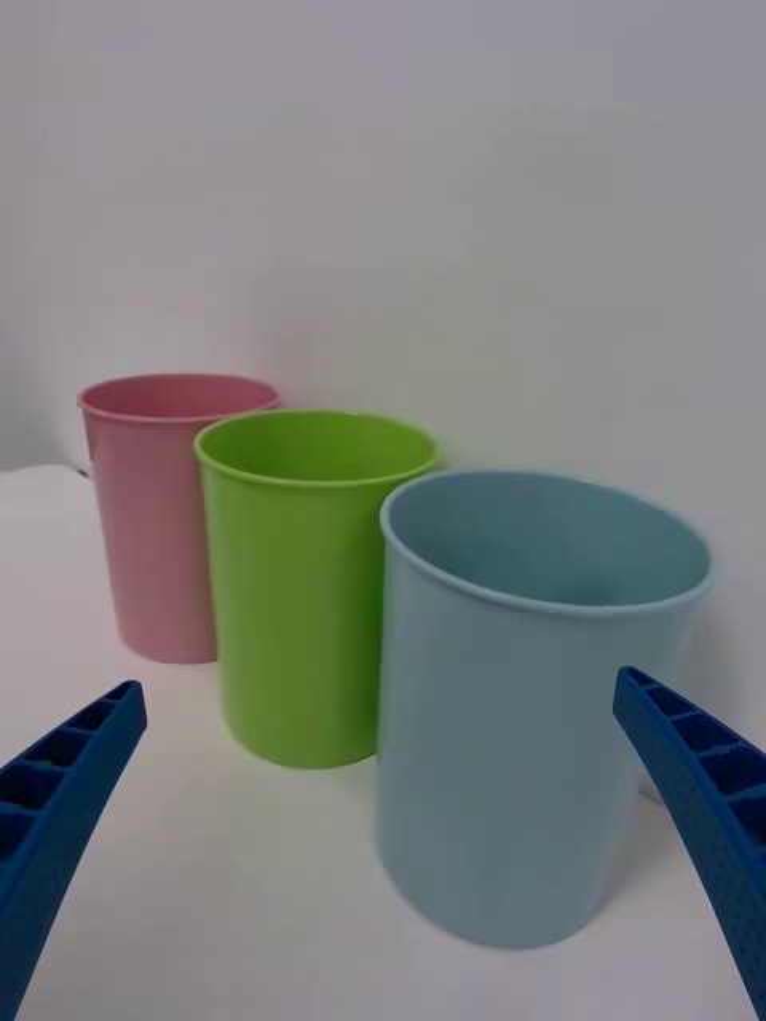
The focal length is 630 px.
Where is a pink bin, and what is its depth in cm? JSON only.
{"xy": [144, 466], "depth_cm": 46.6}
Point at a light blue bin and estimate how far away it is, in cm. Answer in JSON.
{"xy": [503, 774], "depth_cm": 29.0}
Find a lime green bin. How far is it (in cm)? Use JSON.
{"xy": [294, 533], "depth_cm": 36.7}
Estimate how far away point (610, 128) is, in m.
0.35
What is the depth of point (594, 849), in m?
0.32
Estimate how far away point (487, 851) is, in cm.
31.3
